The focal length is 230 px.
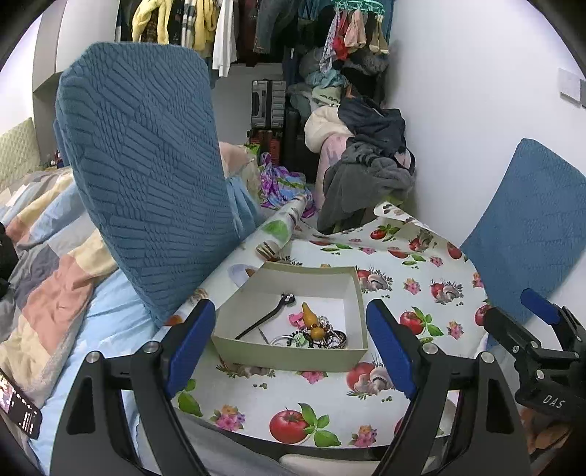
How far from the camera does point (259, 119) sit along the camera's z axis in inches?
59.02

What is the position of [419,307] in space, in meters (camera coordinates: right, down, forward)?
(0.323, 0.160, 0.485)

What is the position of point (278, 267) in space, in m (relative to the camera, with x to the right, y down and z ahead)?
(-0.024, 0.046, 0.430)

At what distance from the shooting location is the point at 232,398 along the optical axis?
12.44 inches

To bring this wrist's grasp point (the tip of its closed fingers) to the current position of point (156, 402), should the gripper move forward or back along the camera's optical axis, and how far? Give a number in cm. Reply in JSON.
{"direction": "back", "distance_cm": 8.4}

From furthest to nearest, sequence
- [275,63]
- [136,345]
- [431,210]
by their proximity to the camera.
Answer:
[275,63], [431,210], [136,345]

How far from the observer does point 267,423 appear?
290 millimetres

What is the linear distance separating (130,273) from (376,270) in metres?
0.543

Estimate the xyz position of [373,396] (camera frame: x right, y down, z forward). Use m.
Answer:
(0.152, 0.284, 0.328)

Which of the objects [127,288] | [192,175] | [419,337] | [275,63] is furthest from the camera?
[275,63]

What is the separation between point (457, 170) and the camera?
70.7 centimetres

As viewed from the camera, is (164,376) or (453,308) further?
(453,308)

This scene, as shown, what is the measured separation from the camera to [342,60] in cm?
106.4

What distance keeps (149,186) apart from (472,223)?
36.66 inches

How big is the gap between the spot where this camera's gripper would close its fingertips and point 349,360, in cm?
26.3

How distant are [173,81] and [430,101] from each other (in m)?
1.163

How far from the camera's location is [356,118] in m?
1.046

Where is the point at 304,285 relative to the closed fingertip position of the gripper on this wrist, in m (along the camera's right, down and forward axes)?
(0.028, 0.051, 0.329)

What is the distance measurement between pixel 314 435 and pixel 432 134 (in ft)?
4.002

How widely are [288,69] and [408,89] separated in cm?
107.8

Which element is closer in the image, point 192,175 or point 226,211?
point 192,175

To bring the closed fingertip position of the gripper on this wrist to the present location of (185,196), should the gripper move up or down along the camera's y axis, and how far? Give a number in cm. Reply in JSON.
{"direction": "up", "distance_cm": 11.3}

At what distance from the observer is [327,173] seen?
110.9 centimetres

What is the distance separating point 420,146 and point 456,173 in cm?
34.6

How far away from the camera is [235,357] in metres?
0.341

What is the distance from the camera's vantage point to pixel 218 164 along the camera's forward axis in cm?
46.2

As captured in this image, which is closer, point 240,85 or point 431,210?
point 431,210
